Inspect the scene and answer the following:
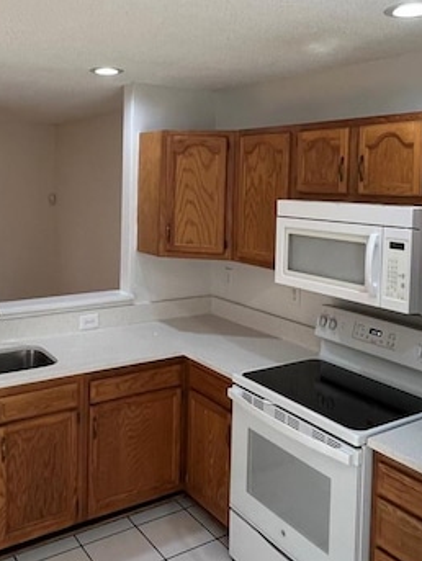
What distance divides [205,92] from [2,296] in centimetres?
355

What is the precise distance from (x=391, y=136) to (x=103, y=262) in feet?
11.4

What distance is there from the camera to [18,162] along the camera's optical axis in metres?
5.76

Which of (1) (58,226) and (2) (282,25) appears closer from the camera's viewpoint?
(2) (282,25)

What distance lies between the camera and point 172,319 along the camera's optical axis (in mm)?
3700

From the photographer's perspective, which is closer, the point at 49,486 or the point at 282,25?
the point at 282,25

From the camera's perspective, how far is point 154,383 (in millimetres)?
2973

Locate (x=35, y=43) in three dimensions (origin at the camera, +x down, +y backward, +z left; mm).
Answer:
(-1068, -2313, 789)

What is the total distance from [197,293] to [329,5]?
7.58 ft

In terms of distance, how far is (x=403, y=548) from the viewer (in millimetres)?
2068

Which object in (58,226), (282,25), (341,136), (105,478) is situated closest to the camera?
(282,25)

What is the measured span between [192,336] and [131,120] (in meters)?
1.37

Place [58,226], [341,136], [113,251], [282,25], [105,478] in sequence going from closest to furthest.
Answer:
[282,25] → [341,136] → [105,478] → [113,251] → [58,226]

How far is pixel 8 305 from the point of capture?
3.14m

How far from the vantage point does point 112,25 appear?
2040 millimetres

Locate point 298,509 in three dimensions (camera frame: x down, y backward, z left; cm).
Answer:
(86, -237, -33)

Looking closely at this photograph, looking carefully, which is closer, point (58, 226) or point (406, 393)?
point (406, 393)

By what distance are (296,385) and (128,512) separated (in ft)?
3.95

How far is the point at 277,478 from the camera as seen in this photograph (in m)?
2.46

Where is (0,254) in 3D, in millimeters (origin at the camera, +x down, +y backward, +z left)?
(-322, -5827, 2251)

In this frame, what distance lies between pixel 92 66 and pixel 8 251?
355cm

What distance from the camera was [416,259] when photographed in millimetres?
2128

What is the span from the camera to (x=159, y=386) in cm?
299
